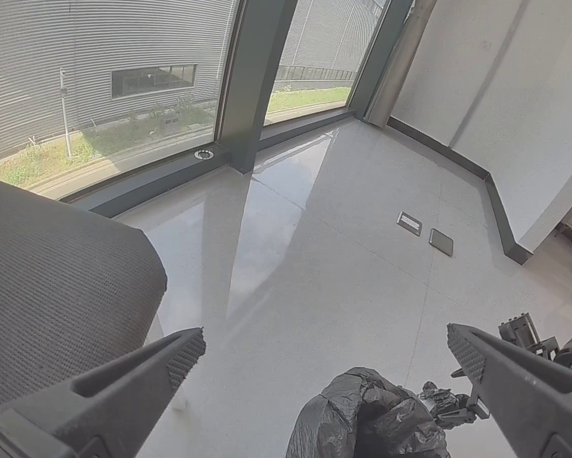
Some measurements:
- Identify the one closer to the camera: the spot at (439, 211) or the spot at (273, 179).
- The spot at (273, 179).
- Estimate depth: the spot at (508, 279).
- Approximately 96 cm.
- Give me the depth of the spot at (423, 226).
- Approximately 109 cm.
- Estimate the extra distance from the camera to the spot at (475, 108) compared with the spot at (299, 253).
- Approximately 94 cm.
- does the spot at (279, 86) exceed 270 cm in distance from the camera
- No.
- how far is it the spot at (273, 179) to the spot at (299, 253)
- Approximately 38 cm.
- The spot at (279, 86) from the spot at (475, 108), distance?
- Approximately 179 cm.
